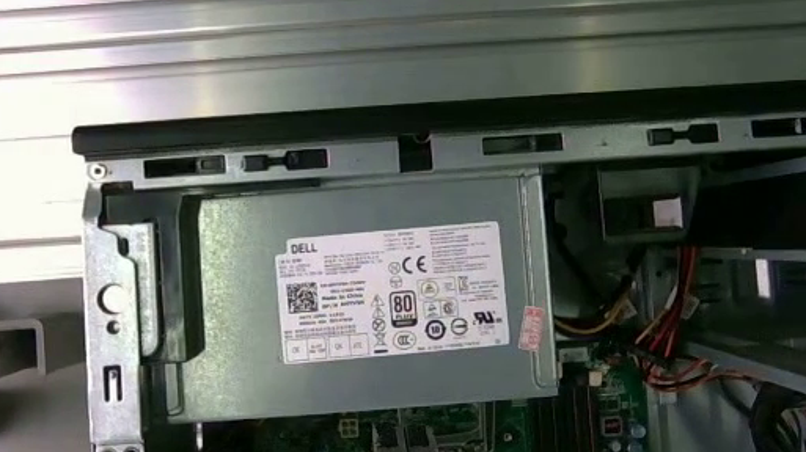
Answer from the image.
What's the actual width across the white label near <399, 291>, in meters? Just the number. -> 0.042
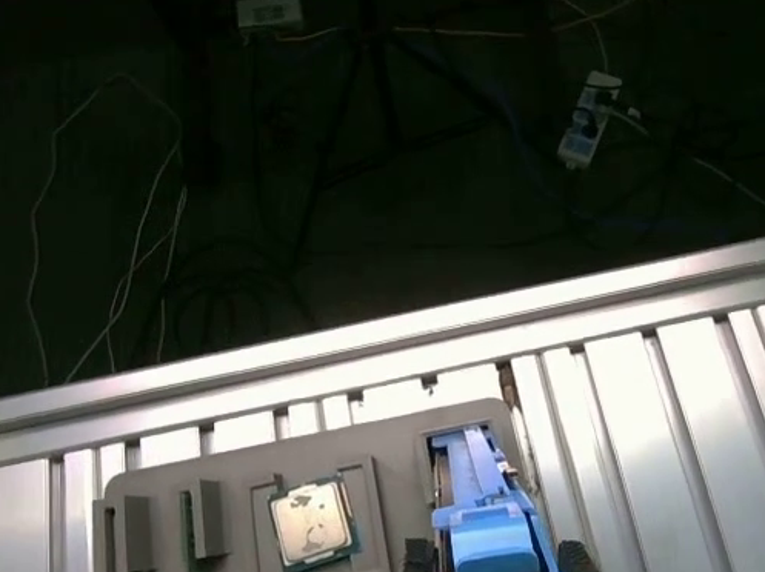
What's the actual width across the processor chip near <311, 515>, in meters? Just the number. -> 0.036
